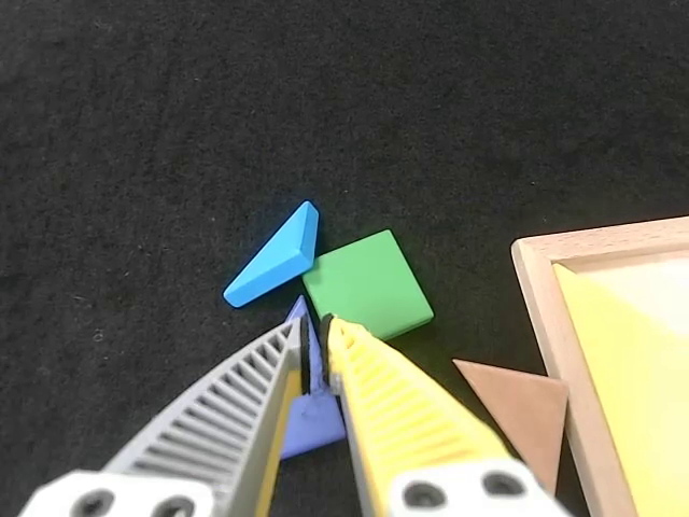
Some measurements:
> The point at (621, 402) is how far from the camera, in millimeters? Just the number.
159
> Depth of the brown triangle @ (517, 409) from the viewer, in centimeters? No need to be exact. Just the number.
16
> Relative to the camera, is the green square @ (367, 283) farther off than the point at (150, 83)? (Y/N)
N
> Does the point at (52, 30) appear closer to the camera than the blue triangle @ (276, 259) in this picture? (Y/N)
N
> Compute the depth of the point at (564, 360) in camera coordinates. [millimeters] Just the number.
162
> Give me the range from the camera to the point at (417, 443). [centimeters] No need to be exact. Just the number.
9
